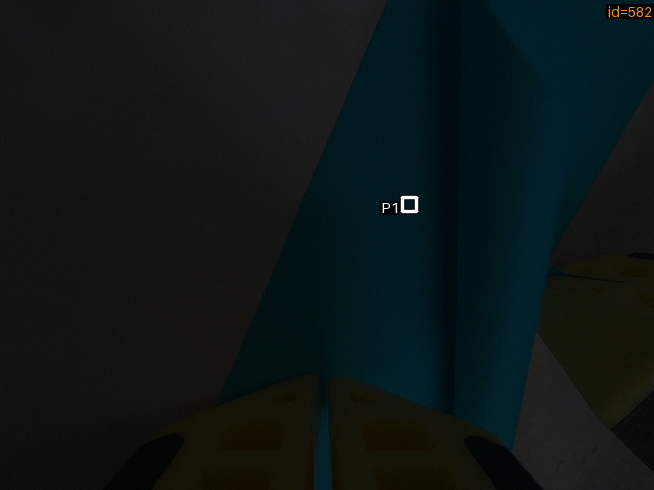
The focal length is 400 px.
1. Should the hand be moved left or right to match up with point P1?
right
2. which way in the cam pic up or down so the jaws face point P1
up
